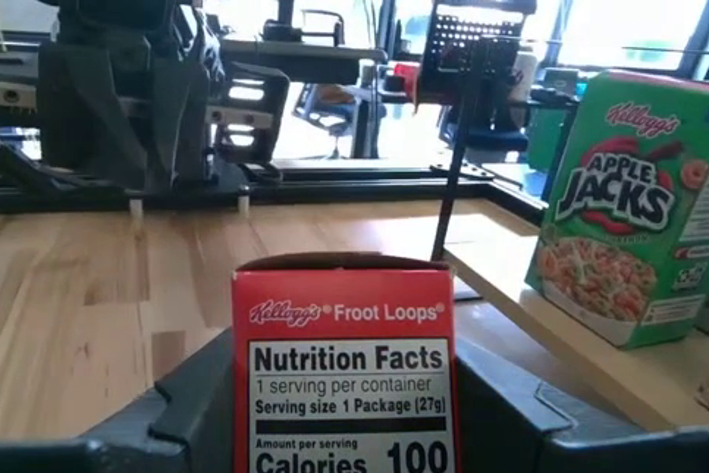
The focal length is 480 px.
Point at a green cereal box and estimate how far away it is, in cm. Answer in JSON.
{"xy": [652, 199], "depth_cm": 21.0}
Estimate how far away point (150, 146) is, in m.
0.206
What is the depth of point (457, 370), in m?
0.084
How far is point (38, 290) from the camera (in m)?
0.333
